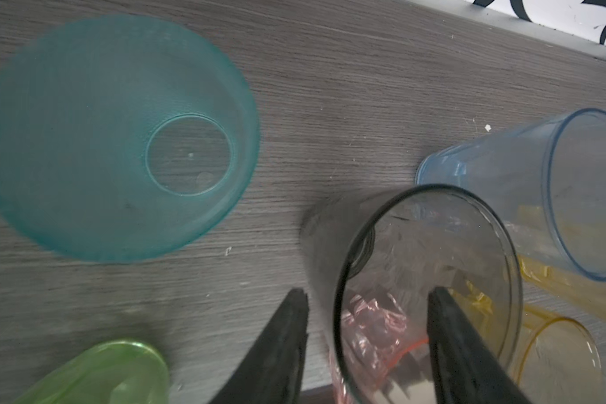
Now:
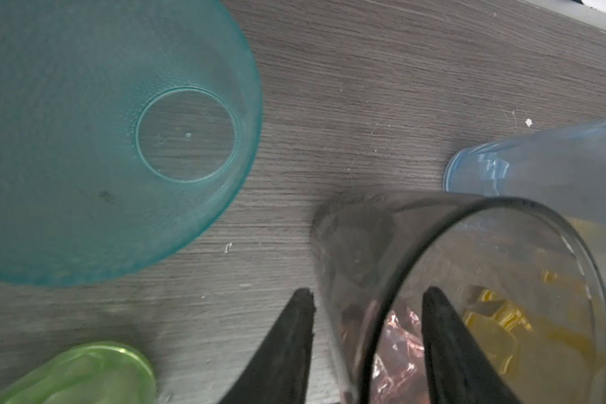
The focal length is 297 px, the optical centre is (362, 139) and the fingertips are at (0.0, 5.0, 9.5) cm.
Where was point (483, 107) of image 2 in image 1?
[446, 116]
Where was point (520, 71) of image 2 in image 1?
[478, 84]
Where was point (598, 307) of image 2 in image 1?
[511, 263]
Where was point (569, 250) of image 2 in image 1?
[487, 221]
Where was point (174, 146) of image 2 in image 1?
[178, 165]
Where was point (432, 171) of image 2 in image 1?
[405, 174]
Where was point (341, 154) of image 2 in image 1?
[324, 165]
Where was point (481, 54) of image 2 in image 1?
[442, 71]
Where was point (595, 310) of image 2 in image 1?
[509, 266]
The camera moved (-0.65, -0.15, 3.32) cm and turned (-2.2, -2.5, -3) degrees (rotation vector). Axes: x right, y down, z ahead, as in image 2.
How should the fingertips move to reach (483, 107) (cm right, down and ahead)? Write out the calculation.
Same point in image 1: (446, 116)
Lens distortion: small
Corrected for the turn = (446, 116) rotated by (2.2, 2.5, 3) degrees = (462, 109)
Shift in x = 462 - 483 = -21 px
Pixels from centre = 462 - 362 = 100 px
Depth = (focal length · move right - pixels from centre · move ahead) / shift = (297 · (-0.65) - 100 · 3.32) / (-21) = (-193.05 - 332) / (-21) = -525.05 / (-21) = 25.0 cm
Right of the camera ≈ 10.1 cm
Down from the camera ≈ -2.5 cm
Offset = (right, down, depth) - fingertips = (10.1, -2.5, 25.0) - (0.0, 5.0, 9.5) = (10.1, -7.5, 15.5) cm
Between the fingers? no
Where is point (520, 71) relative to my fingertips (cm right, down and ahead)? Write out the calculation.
Same point in image 1: (478, 84)
Lens distortion: small
Corrected for the turn = (478, 84) rotated by (2.2, 2.5, 3) degrees = (497, 78)
Shift in x = 497 - 520 = -23 px
Pixels from centre = 497 - 362 = 135 px
Depth = (focal length · move right - pixels from centre · move ahead) / shift = (297 · (-0.65) - 135 · 3.32) / (-23) = (-193.05 - 448.2) / (-23) = -641.25 / (-23) = 27.9 cm
Right of the camera ≈ 14.8 cm
Down from the camera ≈ -5.9 cm
Offset = (right, down, depth) - fingertips = (14.8, -5.9, 27.9) - (0.0, 5.0, 9.5) = (14.8, -10.9, 18.4) cm
Between the fingers? no
